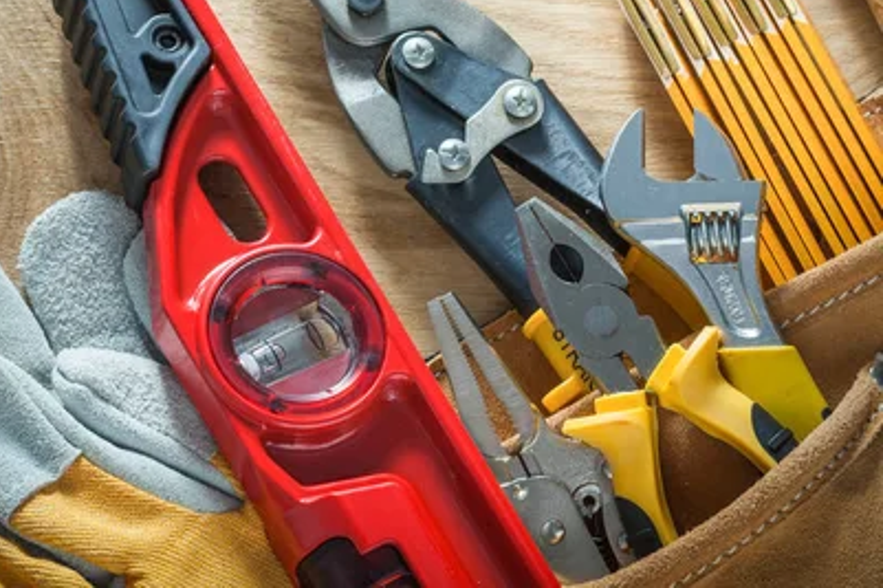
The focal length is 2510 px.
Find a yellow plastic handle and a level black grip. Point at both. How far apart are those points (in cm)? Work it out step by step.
Yellow plastic handle: pixel (630, 463), depth ≈ 69.7 cm
Level black grip: pixel (126, 36), depth ≈ 72.9 cm
Gap in the image plane ≈ 18.6 cm
Depth gap = 72.9 − 69.7 = 3.2 cm
Straight-line distance = √(gap in the image plane² + depth gap²) = √(18.6² + 3.2²) = 18.9 cm
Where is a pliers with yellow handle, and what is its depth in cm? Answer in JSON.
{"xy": [661, 371], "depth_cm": 69.6}
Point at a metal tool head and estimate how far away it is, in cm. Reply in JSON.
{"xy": [371, 20], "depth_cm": 74.6}
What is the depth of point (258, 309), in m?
0.719
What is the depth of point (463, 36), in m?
0.750
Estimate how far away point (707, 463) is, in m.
0.706
